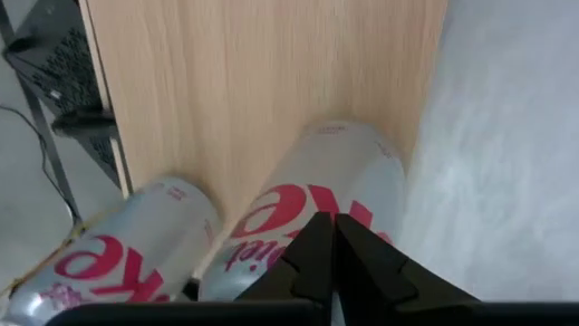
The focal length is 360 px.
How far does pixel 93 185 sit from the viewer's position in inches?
73.41

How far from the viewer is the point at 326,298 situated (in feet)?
0.199

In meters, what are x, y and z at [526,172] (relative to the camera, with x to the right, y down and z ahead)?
(0.149, 0.006, 0.223)

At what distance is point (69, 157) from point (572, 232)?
2.035 meters

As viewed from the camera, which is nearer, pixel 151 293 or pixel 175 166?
pixel 151 293

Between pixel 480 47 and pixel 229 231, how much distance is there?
200mm

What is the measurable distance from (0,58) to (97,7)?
186.1 centimetres

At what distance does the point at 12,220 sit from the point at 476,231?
2857 mm

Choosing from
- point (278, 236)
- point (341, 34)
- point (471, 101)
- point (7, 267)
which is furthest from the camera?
point (7, 267)

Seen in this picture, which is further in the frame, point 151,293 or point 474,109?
point 474,109

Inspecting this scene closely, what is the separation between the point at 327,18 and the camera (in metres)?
0.172

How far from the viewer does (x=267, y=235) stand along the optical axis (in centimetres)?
12.7

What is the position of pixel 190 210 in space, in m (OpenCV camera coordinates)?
(-0.063, 0.030, 0.232)

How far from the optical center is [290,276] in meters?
0.067

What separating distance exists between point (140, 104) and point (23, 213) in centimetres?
256.2

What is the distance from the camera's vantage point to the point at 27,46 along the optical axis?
0.677 metres

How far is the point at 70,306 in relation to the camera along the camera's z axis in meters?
0.163

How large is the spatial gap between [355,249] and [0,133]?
238.0 centimetres

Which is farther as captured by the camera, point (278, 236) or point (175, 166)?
point (175, 166)

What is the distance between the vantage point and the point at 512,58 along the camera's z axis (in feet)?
0.638

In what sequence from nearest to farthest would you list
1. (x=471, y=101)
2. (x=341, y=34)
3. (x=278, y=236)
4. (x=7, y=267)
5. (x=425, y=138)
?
1. (x=278, y=236)
2. (x=341, y=34)
3. (x=471, y=101)
4. (x=425, y=138)
5. (x=7, y=267)

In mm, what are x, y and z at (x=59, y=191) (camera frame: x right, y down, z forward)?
(-1260, 156, 1992)

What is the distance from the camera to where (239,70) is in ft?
0.657
